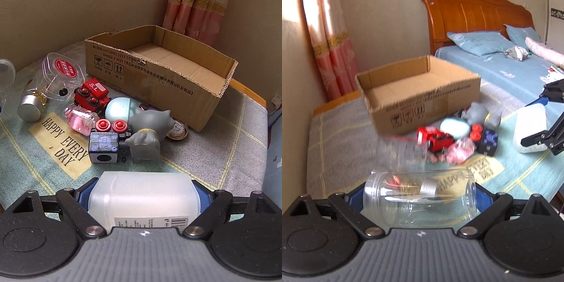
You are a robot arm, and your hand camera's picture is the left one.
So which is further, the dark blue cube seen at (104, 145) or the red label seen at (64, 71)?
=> The farther one is the red label.
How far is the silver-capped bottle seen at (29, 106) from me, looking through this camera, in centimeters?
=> 20.0 cm, roughly.
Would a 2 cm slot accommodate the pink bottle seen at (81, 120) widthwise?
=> No.
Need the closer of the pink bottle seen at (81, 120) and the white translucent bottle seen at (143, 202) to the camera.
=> Pretty sure it's the white translucent bottle.
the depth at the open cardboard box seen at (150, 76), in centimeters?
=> 23.7 cm or so.
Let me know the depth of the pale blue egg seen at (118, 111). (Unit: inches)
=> It's 9.2 in away.
